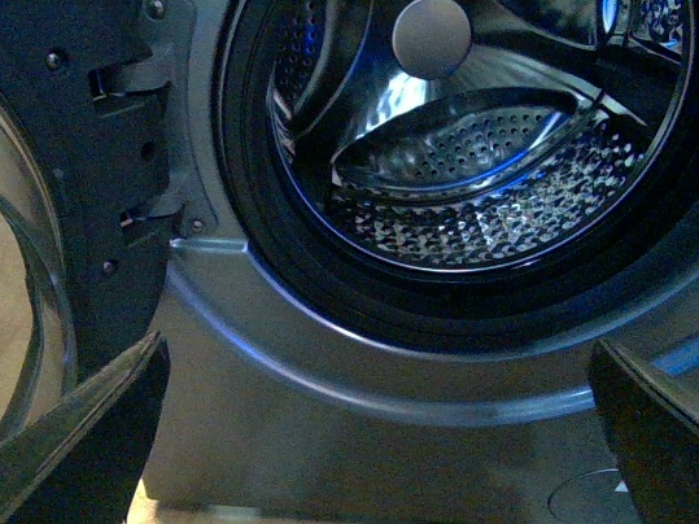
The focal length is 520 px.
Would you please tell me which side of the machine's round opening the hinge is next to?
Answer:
The hinge is next to its left side.
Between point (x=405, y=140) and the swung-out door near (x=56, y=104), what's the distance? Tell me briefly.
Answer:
A string stretched from point (x=405, y=140) to the swung-out door near (x=56, y=104) would measure 0.606 meters.
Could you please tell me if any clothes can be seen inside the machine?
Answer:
No, none are visible.
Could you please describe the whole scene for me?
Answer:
The view looks into the open front of a washing machine with a grey body and a shiny, perforated metal interior. Its round door is swung open to the left, with the dark hinge visible. Two dark gripper fingers reach in from the lower left and lower right edges.
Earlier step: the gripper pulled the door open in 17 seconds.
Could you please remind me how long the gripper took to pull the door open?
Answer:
17 seconds
